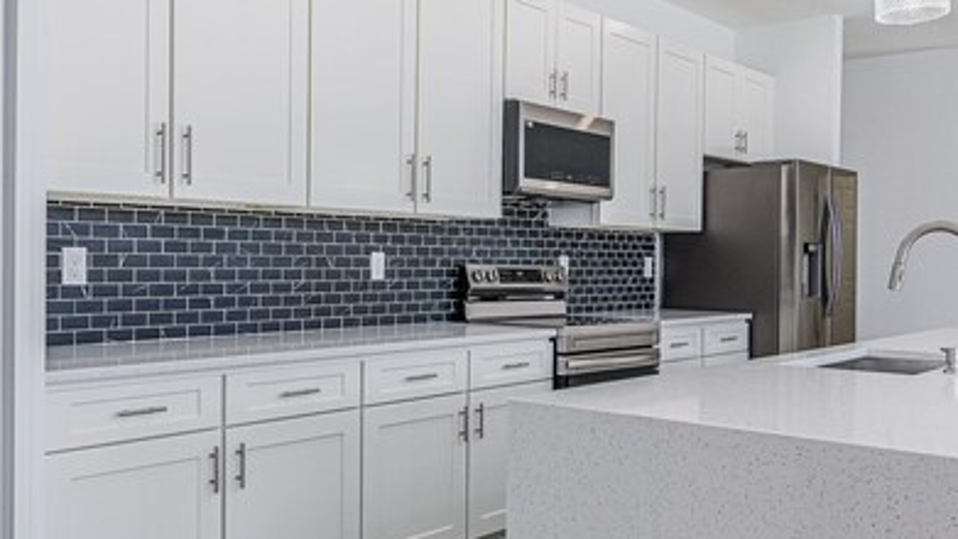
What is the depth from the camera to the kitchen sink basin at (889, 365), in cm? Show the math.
Edges: (831, 361), (941, 369)
True span parallel to the image plane ≈ 32.3 cm
Apparent span = √((941 − 831)² + (369 − 361)²) = 110 px
Focal length ≈ 940 px
Distance from the camera = focal length × true span / apparent span = 940 × 32.3 / 110 = 276.0 cm
